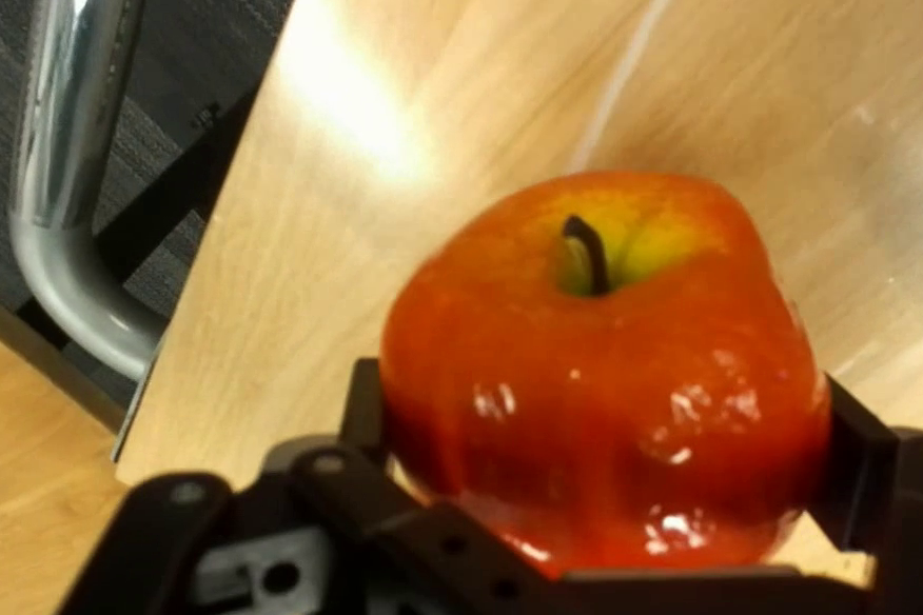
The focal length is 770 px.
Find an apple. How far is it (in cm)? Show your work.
Location: (606, 388)
Edge pixels: (382, 385), (814, 360)
Span in pixels = sqrt((814 - 382)^2 + (385 - 360)^2) = 433 px
Actual span ≈ 7.2 cm
Depth = focal length * actual span / span in pixels = 770 * 7.2 / 433 = 12.8 cm
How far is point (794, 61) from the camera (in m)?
0.146
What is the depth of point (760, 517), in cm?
12.3
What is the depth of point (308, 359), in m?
0.222
